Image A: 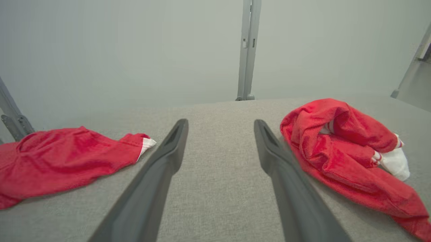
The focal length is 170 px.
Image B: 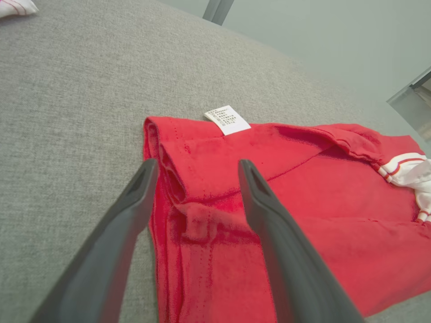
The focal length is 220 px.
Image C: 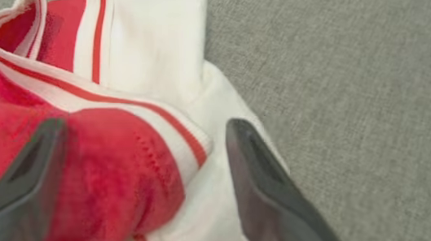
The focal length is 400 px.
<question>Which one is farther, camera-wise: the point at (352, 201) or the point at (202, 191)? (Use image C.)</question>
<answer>the point at (352, 201)</answer>
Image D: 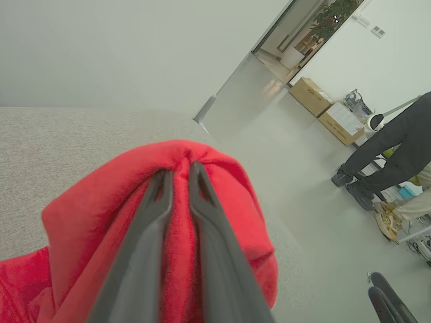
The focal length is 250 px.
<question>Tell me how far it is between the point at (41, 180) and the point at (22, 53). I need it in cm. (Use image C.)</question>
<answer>12 cm</answer>
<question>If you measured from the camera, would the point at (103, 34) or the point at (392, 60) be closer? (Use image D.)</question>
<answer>the point at (103, 34)</answer>
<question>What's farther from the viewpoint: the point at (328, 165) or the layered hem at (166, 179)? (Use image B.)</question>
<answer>the point at (328, 165)</answer>
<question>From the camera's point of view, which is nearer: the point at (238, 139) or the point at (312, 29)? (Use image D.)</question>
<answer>the point at (238, 139)</answer>
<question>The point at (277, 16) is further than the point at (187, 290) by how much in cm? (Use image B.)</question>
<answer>58 cm</answer>
